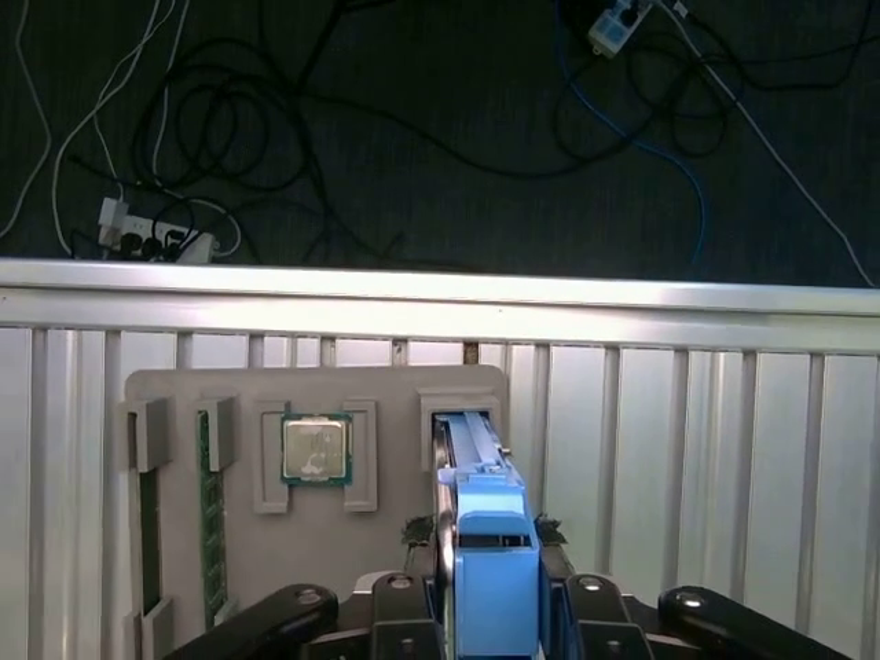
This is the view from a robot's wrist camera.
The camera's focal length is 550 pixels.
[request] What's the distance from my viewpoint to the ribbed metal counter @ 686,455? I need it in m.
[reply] around 0.309 meters
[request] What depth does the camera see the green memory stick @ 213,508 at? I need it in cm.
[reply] around 28.0 centimeters
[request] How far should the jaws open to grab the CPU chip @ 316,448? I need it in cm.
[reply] around 3.6 centimeters
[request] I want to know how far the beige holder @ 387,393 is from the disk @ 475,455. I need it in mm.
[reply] around 125 millimeters
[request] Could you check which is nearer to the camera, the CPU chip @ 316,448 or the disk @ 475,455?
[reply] the disk
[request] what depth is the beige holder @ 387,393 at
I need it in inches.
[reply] around 11.7 inches
